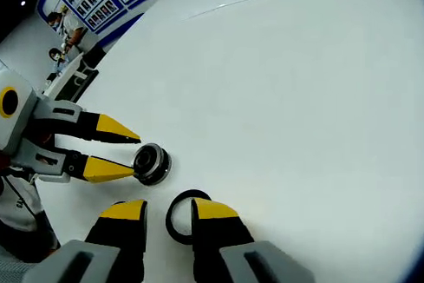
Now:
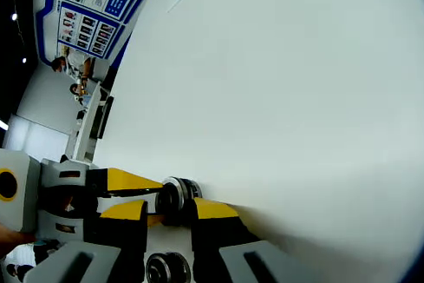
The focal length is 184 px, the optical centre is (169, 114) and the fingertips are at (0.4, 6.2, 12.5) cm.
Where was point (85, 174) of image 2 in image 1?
[79, 113]
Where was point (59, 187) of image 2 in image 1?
[50, 120]
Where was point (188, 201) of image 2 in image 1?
[164, 164]
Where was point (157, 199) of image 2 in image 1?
[136, 155]
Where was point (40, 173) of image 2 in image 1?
[35, 105]
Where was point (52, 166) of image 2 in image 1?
[46, 102]
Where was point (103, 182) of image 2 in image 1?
[93, 123]
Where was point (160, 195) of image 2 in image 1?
[140, 154]
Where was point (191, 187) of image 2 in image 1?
[167, 156]
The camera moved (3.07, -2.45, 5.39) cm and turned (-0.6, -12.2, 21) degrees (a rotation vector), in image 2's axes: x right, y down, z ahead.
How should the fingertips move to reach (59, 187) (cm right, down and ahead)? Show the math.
Match in image 1: (50, 120)
Lens distortion: too large to triangulate
Estimated depth ~ 14.3 cm
Right of the camera ~ -10.5 cm
Down from the camera ~ 6.9 cm
From the fingertips = (right, down, depth) - fingertips = (-10.5, 6.9, 14.3) - (0.4, 6.2, 12.5) = (-10.9, 0.7, 1.8) cm
If I closed now, would that point be between the fingertips? no
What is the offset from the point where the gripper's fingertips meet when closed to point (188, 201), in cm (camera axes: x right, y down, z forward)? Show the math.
Match in image 1: (164, 164)
Lens distortion: too large to triangulate
Estimated depth ~ 12.3 cm
Right of the camera ~ 1.4 cm
Down from the camera ~ 6.4 cm
From the fingertips = (right, down, depth) - fingertips = (1.4, 6.4, 12.3) - (0.4, 6.2, 12.5) = (1.0, 0.2, -0.2) cm
If I closed now, would that point be between the fingertips? yes
